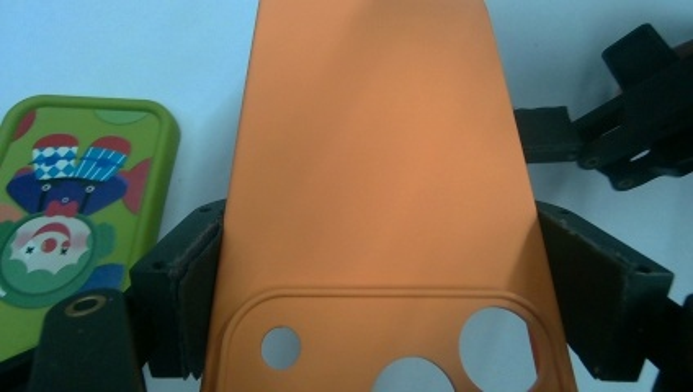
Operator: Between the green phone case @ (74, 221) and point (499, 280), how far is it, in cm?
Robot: It's about 16.4 cm.
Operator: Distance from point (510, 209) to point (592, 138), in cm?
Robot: Just about 8.5 cm.
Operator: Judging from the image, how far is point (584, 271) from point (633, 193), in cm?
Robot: approx 16.8 cm
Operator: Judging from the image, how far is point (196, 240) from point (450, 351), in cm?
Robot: Looks like 5.3 cm.
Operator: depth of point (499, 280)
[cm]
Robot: Depth: 7.2 cm.
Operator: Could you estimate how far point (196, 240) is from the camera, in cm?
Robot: It's about 6.8 cm away.
